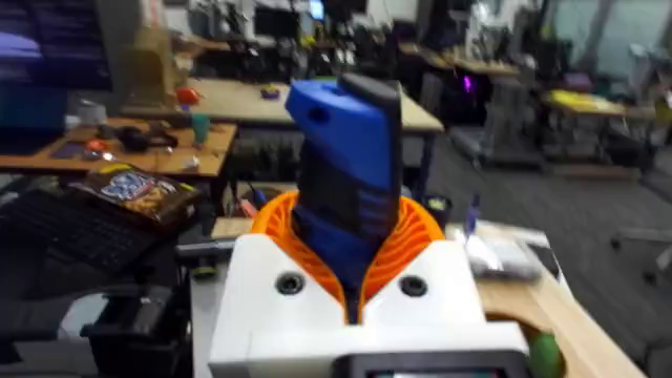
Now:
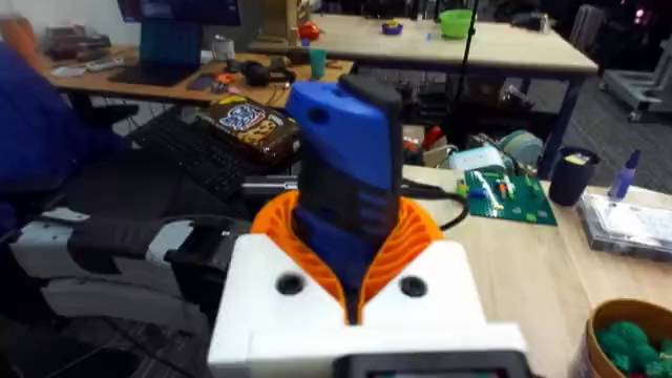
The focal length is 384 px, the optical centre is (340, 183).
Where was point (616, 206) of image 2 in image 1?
[470, 238]
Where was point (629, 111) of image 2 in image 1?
[471, 162]
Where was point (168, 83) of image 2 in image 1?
[26, 152]
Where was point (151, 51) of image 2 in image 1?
[2, 118]
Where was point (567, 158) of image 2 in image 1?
[430, 203]
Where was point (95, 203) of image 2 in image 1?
out of view
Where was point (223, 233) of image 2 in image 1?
[142, 300]
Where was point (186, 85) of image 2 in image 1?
[49, 154]
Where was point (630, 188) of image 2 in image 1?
[477, 223]
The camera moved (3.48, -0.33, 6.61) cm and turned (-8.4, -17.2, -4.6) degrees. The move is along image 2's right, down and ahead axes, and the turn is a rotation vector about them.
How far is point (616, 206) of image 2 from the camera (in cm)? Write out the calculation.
In image 1: (470, 238)
Lens distortion: small
Corrected for the turn = (470, 238) rotated by (8.4, 17.2, 4.6) degrees = (611, 202)
Disparity in x = 611 − 616 = -5 px, too small to triangulate
Estimated depth ≈ 73.8 cm
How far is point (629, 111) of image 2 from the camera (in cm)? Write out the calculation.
In image 1: (471, 162)
Lens distortion: small
Corrected for the turn = (471, 162) rotated by (8.4, 17.2, 4.6) degrees = (628, 114)
Disparity in y = 114 − 111 = 3 px, too small to triangulate
Estimated depth ≈ 337.6 cm
